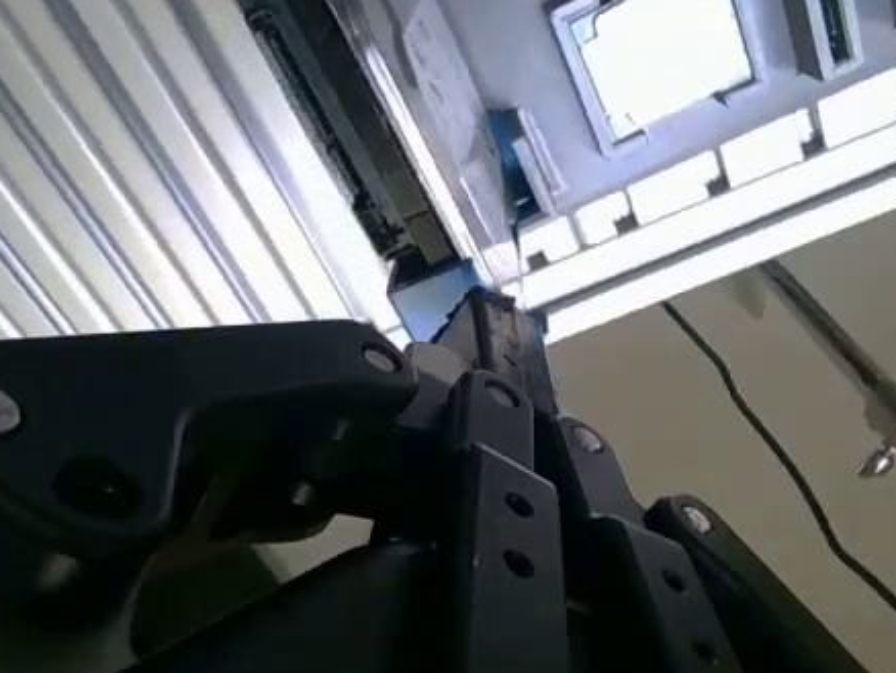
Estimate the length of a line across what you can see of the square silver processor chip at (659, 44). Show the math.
Actual size ≈ 6.0 cm
Edge pixels: (576, 83), (736, 10)
Apparent size = √((736 - 576)² + (83 - 10)²) = 176 px
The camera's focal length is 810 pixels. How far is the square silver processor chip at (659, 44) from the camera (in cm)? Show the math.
Depth = focal length × actual size / apparent size = 810 × 6.0 / 176 = 27.6 cm
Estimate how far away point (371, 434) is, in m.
0.110
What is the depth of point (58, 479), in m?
0.070
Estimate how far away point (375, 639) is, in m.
0.077
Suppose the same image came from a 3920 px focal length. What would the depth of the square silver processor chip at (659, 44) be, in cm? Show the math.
Depth = focal length × actual size / apparent size = 3920 × 6.0 / 176 = 133.6 cm
